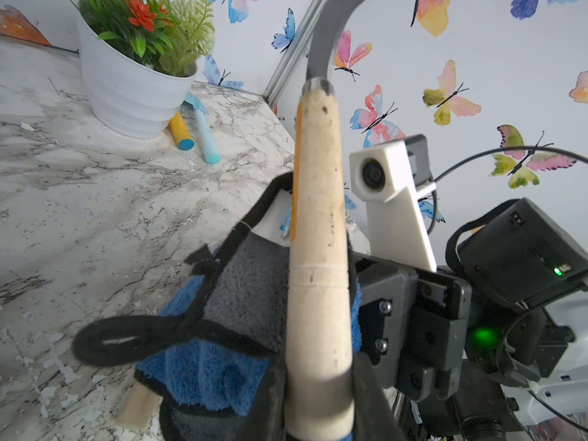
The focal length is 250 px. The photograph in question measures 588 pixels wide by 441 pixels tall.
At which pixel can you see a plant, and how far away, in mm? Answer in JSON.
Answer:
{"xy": [145, 23], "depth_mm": 284}

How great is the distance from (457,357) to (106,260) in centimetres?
31.8

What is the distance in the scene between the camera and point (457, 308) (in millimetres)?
117

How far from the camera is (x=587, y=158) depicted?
0.407 m

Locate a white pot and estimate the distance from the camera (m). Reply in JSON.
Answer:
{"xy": [125, 96], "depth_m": 0.322}

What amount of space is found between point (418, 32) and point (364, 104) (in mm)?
169

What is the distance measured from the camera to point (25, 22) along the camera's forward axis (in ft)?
1.244

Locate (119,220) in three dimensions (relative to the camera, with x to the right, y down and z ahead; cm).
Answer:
(-20.2, 0.0, 30.4)

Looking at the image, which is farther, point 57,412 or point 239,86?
point 239,86

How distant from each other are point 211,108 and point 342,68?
1.132 ft

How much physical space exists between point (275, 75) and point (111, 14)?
0.490 metres

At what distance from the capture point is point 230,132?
21.15 inches

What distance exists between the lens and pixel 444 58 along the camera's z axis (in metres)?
0.502

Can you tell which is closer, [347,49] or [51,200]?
[51,200]

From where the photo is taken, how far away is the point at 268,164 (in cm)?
55.4

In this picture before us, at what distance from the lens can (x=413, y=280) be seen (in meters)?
0.127

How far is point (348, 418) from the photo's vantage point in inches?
2.59

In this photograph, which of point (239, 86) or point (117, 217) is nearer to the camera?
point (117, 217)

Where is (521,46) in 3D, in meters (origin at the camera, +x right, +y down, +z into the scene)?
(0.414, -0.296, 0.427)

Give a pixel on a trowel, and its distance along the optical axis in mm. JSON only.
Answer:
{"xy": [204, 133], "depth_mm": 440}
